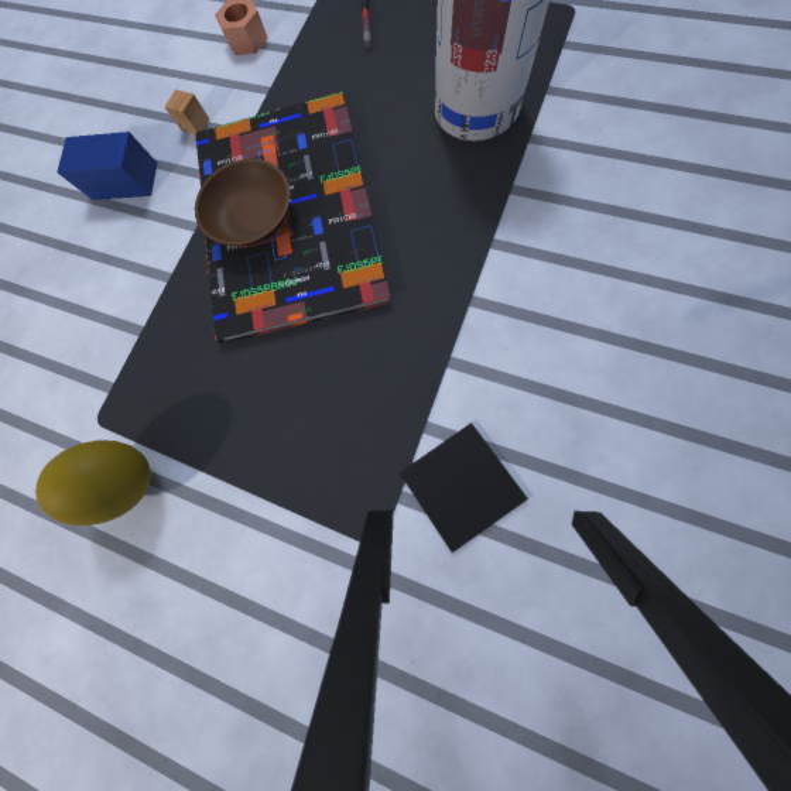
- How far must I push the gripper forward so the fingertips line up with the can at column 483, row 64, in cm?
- About 18.6 centimetres
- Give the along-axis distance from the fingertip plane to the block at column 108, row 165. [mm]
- About 217 millimetres
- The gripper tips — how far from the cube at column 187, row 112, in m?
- About 0.415 metres
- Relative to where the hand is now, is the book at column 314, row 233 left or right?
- Left
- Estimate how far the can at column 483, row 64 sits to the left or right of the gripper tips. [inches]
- 1.0 inches right
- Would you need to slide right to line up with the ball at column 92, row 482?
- No
